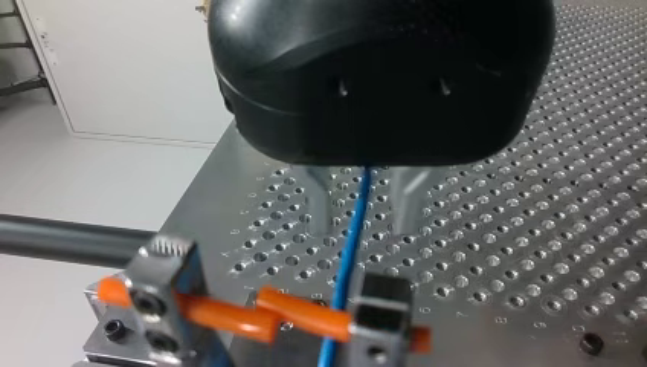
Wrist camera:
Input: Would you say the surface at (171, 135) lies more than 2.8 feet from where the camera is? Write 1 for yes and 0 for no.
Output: 1
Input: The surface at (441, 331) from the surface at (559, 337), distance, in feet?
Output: 0.2 feet.
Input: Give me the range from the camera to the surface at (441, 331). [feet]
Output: 0.8 feet.
